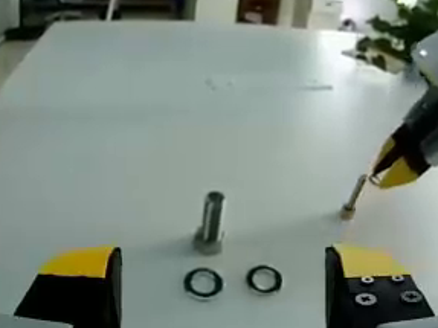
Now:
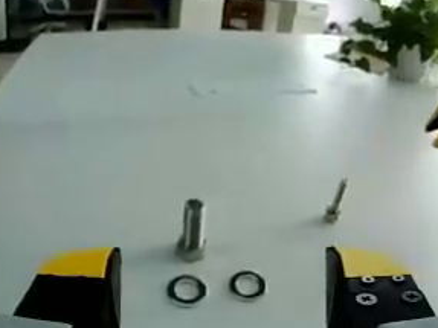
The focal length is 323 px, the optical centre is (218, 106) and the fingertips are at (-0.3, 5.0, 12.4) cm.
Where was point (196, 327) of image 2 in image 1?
[211, 321]
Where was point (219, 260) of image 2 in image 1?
[236, 253]
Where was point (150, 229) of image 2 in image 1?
[166, 221]
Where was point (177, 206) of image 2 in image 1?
[196, 199]
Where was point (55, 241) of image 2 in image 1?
[71, 230]
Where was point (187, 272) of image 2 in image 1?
[204, 265]
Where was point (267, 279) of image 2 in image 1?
[284, 274]
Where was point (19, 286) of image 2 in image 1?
[27, 276]
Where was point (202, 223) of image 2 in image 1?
[221, 216]
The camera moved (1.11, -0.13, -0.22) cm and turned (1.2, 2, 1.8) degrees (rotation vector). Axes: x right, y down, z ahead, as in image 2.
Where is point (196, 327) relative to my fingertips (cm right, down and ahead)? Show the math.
Same point in image 1: (211, 321)
Lens distortion: too large to triangulate
Depth: about 22.9 cm
Right of the camera: about -1.9 cm
Down from the camera: about 18.9 cm
Offset = (right, down, depth) - fingertips = (-1.9, 18.9, 22.9) - (-0.3, 5.0, 12.4) = (-1.6, 13.9, 10.5) cm
Is that point where the fingertips would close? no
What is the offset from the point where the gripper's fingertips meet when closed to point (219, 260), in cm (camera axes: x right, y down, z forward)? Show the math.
Same point in image 1: (236, 253)
Lens distortion: too large to triangulate
Depth: about 30.3 cm
Right of the camera: about 0.1 cm
Down from the camera: about 15.7 cm
Offset = (right, down, depth) - fingertips = (0.1, 15.7, 30.3) - (-0.3, 5.0, 12.4) = (0.4, 10.7, 17.9) cm
Is that point where the fingertips would close? no
